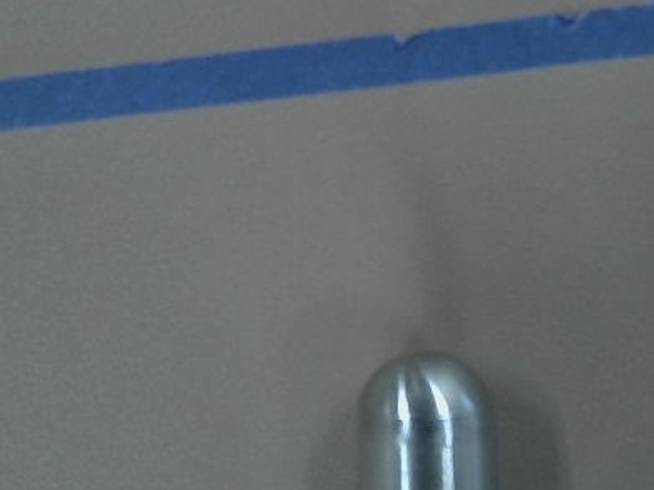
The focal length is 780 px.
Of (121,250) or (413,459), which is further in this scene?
(121,250)

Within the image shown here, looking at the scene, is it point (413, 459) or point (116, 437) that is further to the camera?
point (116, 437)

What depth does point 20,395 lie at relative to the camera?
6.60 inches

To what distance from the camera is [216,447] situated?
16.5 centimetres

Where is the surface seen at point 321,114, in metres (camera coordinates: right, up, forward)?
(-0.001, 0.027, 0.161)

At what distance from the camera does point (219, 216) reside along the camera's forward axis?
163mm

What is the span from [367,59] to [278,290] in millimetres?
51

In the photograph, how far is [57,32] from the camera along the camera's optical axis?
0.165m

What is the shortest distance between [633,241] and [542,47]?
44mm

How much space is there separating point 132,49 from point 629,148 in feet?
0.343

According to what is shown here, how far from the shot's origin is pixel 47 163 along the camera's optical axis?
0.544 ft

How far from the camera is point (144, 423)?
0.166 m

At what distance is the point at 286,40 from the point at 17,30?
5.6 centimetres

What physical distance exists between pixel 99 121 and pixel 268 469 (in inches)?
3.18

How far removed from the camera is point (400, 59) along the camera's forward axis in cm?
16.0

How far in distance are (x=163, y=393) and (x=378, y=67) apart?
8.2cm

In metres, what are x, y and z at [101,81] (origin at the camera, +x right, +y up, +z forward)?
(-0.047, 0.034, 0.165)

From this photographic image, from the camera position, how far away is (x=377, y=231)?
0.529 feet

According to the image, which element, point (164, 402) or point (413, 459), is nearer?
point (413, 459)

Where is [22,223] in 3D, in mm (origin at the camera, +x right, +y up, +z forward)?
(-63, 5, 167)

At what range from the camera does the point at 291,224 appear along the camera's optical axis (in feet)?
0.533
